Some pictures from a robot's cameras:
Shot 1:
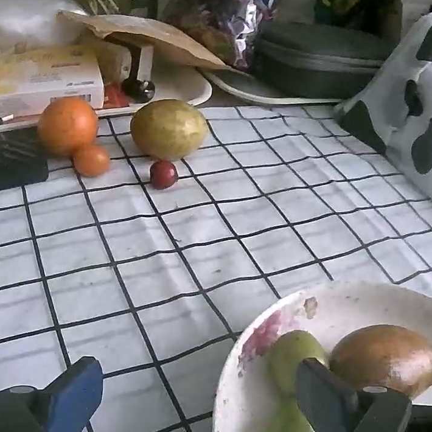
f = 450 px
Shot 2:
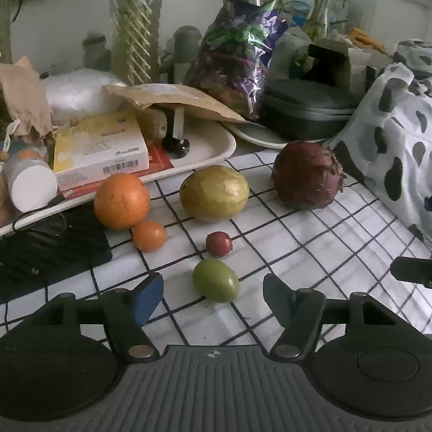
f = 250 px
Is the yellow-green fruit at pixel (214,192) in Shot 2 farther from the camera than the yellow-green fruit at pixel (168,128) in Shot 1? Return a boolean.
false
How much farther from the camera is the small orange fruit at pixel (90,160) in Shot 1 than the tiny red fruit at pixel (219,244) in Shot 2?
141 mm
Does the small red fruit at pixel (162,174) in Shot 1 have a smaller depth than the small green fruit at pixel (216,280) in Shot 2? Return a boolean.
false
